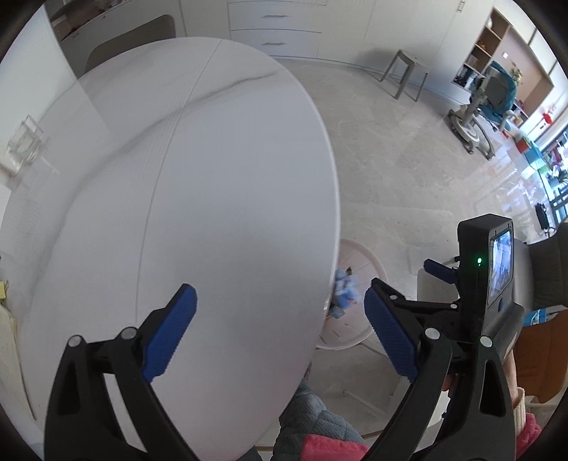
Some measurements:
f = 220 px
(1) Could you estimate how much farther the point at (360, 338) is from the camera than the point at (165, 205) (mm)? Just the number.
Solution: 160
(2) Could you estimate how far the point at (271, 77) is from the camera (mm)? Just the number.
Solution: 342
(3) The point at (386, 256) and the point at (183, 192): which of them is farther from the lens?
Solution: point at (386, 256)
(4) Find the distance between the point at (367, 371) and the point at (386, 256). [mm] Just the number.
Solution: 581
